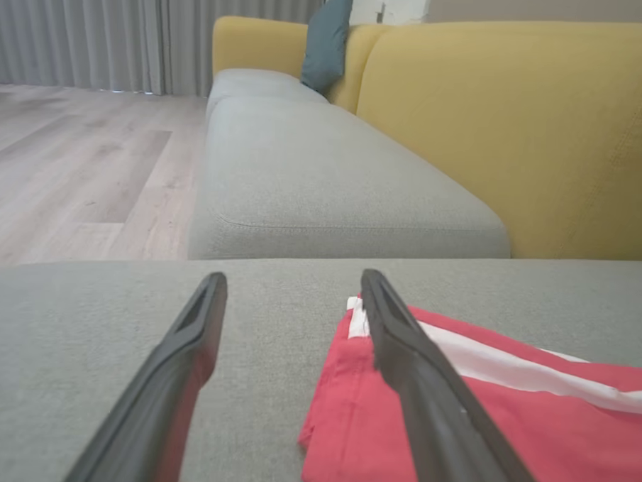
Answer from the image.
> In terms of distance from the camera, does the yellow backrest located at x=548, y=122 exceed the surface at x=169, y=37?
No.
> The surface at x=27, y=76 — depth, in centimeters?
284.7 centimeters.
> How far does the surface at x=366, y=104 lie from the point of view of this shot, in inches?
56.0 inches.
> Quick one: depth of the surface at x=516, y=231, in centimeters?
68.9 centimeters.
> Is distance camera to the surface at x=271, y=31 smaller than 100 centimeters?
No.
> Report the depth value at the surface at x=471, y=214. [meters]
0.642 meters.
